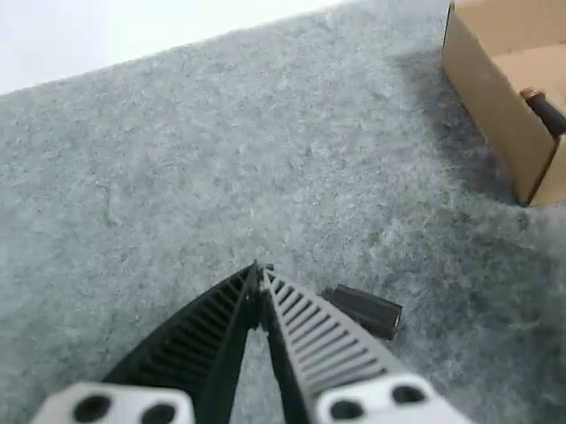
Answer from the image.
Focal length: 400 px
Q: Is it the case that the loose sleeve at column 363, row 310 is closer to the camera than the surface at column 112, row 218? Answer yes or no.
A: yes
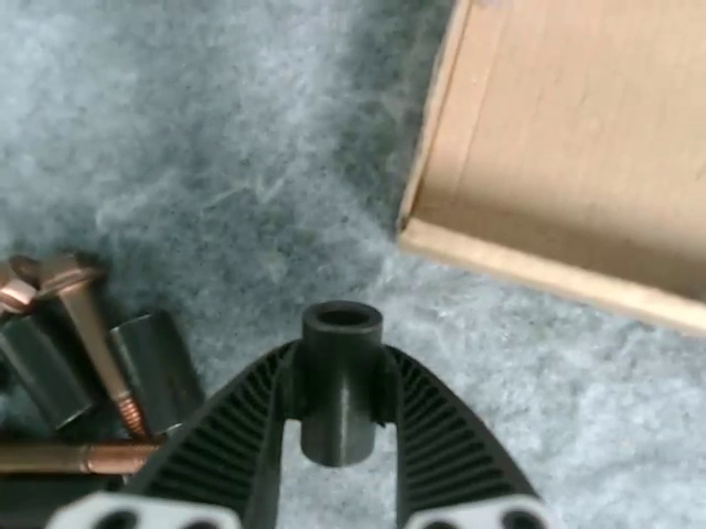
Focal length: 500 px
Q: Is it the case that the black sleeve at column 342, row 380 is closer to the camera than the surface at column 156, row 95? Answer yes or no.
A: yes
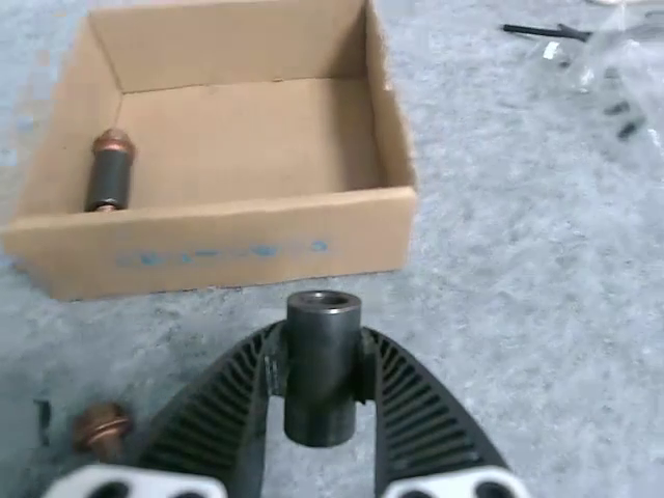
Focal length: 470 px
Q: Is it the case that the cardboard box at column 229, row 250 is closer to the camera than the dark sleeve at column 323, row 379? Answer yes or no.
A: no
